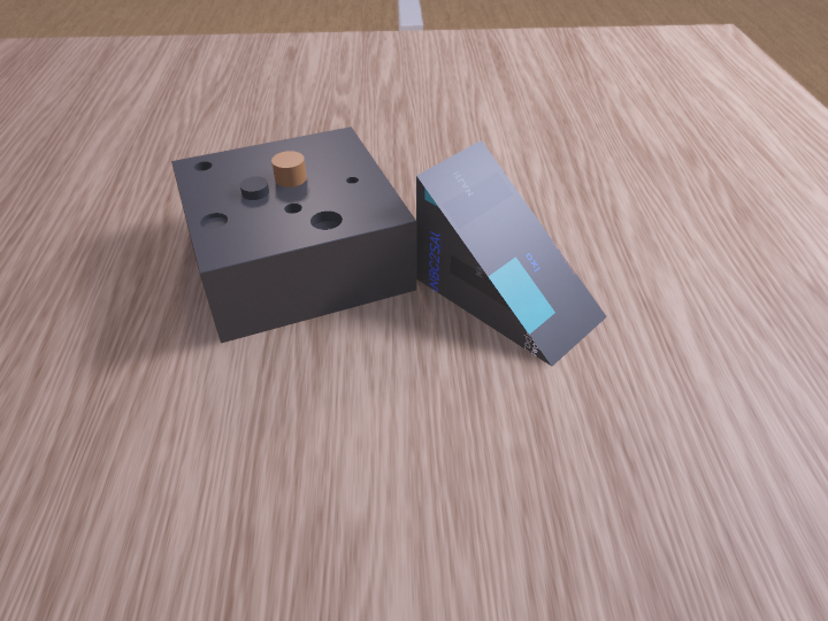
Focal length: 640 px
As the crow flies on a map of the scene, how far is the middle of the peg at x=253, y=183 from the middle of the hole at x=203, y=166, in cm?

6

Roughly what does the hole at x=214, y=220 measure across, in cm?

2

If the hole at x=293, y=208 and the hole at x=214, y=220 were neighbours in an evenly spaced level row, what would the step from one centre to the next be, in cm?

6

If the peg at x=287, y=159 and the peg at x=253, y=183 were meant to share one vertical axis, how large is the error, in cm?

3

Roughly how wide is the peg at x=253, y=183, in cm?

2

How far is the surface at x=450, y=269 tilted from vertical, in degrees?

0

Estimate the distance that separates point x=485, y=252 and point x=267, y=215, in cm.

16

